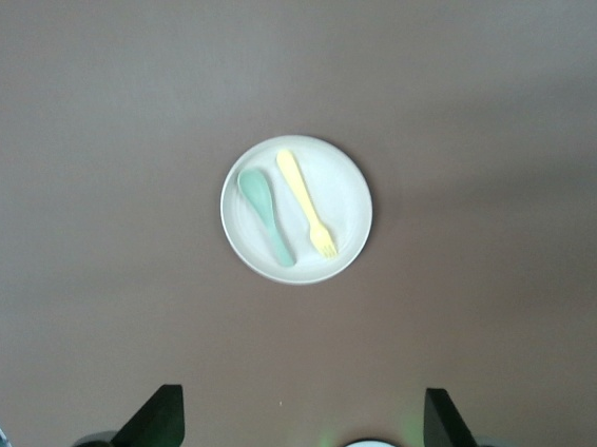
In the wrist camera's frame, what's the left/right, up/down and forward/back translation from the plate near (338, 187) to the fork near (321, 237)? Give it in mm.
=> left 22 mm, down 65 mm, forward 19 mm
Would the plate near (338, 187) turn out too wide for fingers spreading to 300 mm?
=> no
